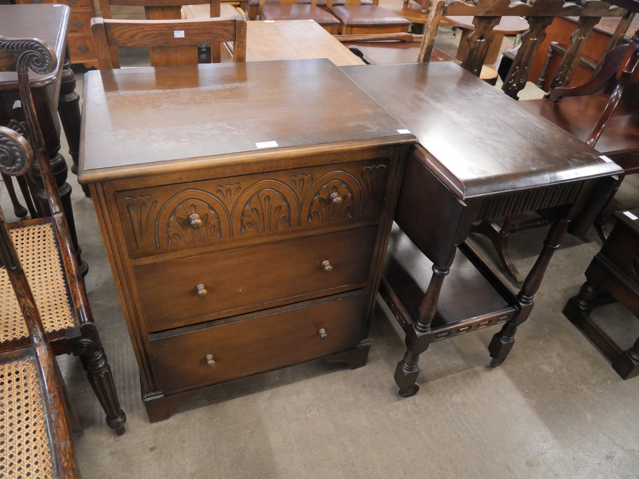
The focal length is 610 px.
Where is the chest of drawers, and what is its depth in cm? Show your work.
Pixel: (240, 216)
Endpoints: (235, 65), (245, 374)
Apparent size = sqrt((245 - 235)^2 + (374 - 65)^2) = 309 px
True size: about 65.6 cm
Distance = focal length * true size / apparent size = 610 * 65.6 / 309 = 129.5 cm
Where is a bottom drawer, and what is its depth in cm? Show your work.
Pixel: (257, 342)
Endpoints: (155, 366), (364, 315)
Apparent size = sqrt((364 - 155)^2 + (366 - 315)^2) = 215 px
True size: about 52.7 cm
Distance = focal length * true size / apparent size = 610 * 52.7 / 215 = 149.5 cm
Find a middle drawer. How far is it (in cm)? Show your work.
Pixel: (253, 276)
Endpoints: (140, 301), (372, 252)
Apparent size = sqrt((372 - 140)^2 + (301 - 252)^2) = 237 px
True size: about 52.7 cm
Distance = focal length * true size / apparent size = 610 * 52.7 / 237 = 135.6 cm
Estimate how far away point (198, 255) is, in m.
1.272
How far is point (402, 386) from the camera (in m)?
1.653
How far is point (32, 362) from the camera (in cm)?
114.3
